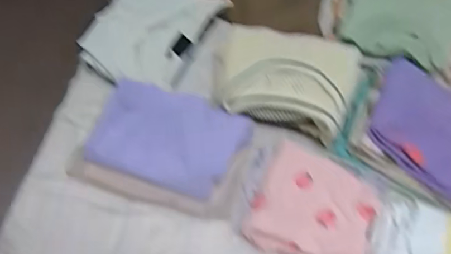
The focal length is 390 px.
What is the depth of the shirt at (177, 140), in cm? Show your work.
Edges: (99, 115), (231, 162)
True size ~ 21.1 cm
Size in the image = sqrt((231 - 99)**2 + (162 - 115)**2) = 140 px
Depth = focal length * true size / size in the image = 390 * 21.1 / 140 = 58.8 cm
